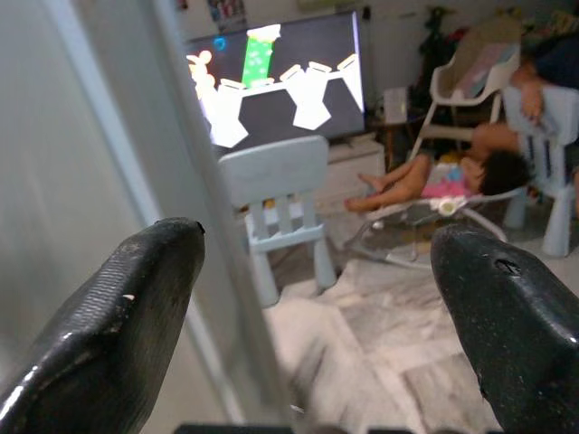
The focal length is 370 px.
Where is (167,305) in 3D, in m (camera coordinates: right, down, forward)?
(-0.026, 0.019, 0.076)

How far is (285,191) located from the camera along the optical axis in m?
1.202

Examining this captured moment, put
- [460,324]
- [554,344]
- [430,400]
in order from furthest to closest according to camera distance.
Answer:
[430,400] > [460,324] > [554,344]

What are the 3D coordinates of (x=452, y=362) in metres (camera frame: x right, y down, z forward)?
(0.451, 0.416, 1.038)

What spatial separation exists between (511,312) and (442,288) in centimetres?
3.1

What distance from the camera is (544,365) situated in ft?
0.197

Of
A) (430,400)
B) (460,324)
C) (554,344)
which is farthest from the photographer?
(430,400)

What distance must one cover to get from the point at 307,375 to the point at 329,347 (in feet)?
0.397

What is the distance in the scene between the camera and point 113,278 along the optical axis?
0.213ft

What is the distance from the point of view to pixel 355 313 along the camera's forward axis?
1.269m

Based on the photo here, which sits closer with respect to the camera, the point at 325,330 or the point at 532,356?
the point at 532,356

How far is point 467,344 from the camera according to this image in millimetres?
84

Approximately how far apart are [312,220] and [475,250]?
1.215 meters

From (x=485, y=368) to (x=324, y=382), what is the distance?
106.5cm

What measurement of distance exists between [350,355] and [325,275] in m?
0.348

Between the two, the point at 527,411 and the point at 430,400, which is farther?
the point at 430,400

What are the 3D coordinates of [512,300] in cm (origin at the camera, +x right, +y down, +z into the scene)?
(4.0, 1.6, 6.7)

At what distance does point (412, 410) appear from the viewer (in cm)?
93.8

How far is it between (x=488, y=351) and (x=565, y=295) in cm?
1.9

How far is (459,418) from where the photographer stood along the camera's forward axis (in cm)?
90.4

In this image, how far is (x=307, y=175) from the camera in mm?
1195

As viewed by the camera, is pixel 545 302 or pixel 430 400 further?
pixel 430 400

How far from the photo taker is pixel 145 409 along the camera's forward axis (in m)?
0.069
